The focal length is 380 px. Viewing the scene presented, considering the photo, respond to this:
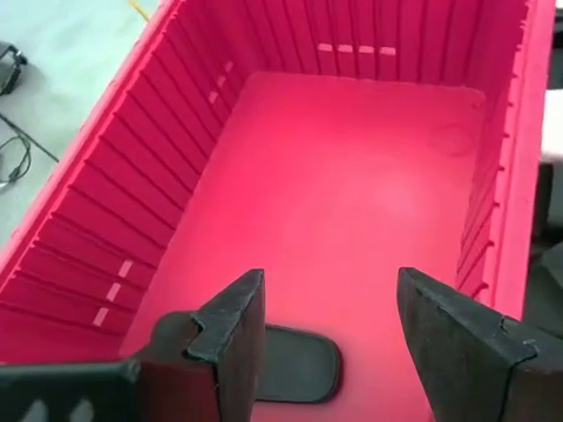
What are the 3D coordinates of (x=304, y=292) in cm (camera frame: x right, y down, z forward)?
(2.9, 10.3, 47.8)

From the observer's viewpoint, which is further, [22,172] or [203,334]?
[22,172]

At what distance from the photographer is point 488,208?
0.996ft

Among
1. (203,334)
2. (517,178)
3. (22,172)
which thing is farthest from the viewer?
(22,172)

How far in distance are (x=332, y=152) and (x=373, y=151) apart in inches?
2.35

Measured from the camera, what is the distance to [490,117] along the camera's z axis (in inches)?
17.03

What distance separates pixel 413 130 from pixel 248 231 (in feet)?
0.909

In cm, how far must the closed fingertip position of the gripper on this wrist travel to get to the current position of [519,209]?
22.4

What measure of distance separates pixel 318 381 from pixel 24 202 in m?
2.245

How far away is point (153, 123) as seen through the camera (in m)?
0.490

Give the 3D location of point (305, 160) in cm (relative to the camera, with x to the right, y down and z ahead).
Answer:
(3.6, -7.6, 56.7)

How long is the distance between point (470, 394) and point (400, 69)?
0.571 meters

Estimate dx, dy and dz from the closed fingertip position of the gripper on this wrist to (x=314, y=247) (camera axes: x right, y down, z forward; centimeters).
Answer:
(3.0, 2.9, 39.1)

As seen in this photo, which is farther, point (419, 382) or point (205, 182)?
point (205, 182)

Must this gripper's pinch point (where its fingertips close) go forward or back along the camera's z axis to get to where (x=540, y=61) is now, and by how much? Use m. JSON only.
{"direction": "forward", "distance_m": 0.205}

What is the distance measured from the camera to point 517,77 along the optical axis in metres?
0.321

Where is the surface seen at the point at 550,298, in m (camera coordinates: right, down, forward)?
(0.289, 0.094, 0.392)

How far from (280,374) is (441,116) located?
40.9 centimetres

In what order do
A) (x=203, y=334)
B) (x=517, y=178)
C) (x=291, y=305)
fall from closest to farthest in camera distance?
(x=203, y=334) < (x=517, y=178) < (x=291, y=305)

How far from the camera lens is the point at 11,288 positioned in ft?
1.213

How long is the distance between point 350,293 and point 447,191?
0.183m

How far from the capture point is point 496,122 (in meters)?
0.363

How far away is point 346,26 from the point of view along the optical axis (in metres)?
0.533

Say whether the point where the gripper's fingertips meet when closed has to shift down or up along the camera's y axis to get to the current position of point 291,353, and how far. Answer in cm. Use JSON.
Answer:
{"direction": "down", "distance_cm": 14.0}

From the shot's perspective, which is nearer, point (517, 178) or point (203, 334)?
point (203, 334)

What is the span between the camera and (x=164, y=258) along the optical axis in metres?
0.556

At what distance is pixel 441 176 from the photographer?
1.624 feet
